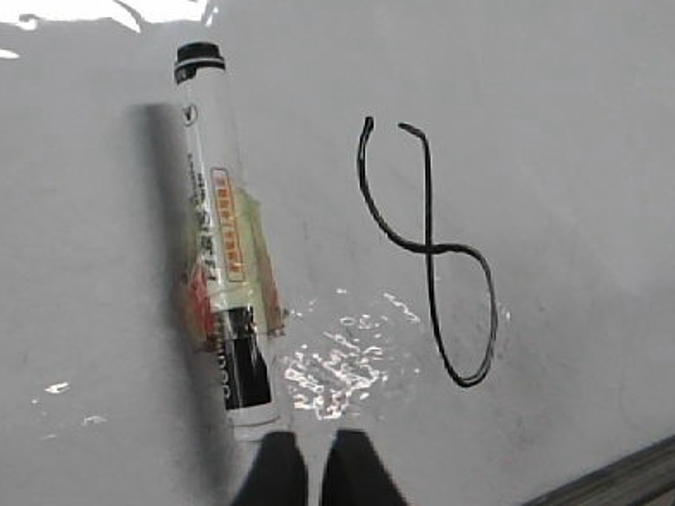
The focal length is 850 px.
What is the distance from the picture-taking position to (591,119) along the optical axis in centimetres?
41.0

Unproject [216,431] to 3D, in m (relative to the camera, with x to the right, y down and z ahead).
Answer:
(-0.037, 0.054, 0.259)

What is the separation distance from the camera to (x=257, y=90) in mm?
293

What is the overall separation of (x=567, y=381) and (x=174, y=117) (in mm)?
200

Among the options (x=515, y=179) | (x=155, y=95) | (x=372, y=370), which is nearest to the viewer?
(x=155, y=95)

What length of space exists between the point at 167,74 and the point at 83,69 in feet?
0.093

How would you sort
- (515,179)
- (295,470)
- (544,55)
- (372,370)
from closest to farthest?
(295,470) → (372,370) → (515,179) → (544,55)

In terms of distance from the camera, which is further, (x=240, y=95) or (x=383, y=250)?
(x=383, y=250)

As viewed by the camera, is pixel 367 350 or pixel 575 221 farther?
pixel 575 221

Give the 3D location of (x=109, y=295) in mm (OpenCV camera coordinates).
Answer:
(-66, 12, 246)

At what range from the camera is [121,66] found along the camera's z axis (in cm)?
26.2

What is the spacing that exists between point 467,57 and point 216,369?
18.2 centimetres

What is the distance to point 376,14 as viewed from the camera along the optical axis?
0.335m

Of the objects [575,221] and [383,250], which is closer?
[383,250]

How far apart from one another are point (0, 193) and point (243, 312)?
0.074m

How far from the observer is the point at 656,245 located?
424mm

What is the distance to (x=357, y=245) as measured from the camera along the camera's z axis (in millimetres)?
307

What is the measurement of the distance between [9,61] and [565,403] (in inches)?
9.91

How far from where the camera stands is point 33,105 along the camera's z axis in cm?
24.3

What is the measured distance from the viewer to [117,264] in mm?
249

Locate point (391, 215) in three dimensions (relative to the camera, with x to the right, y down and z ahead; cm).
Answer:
(2.0, -1.4, 32.0)

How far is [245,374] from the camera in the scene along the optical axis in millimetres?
240

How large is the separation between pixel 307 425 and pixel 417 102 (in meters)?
0.139
